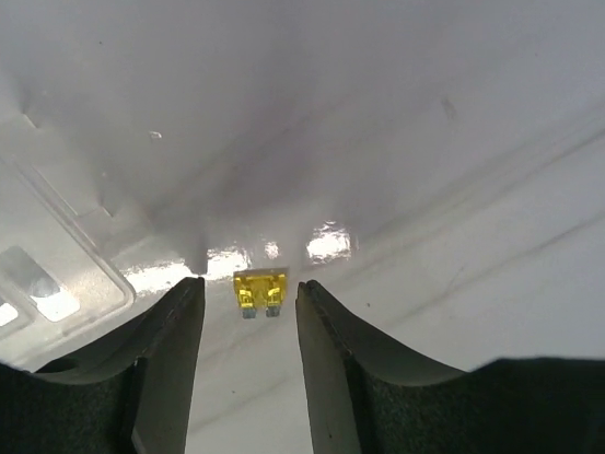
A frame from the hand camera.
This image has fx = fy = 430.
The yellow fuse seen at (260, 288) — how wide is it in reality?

1.8 centimetres.

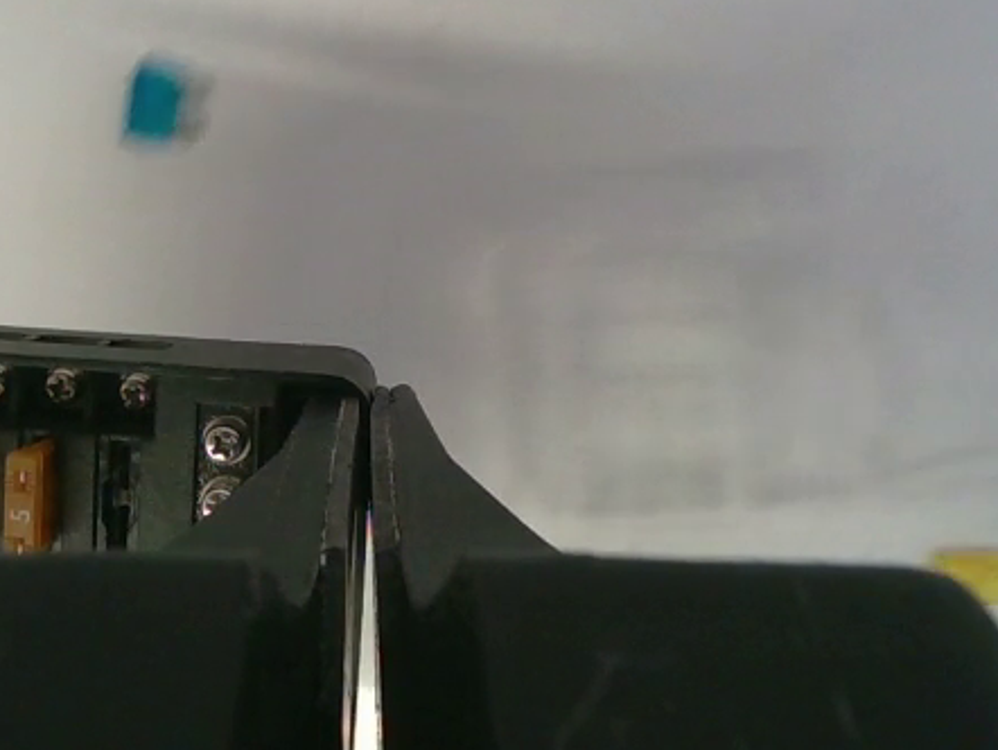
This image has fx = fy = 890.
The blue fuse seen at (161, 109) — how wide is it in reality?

2.0 centimetres.

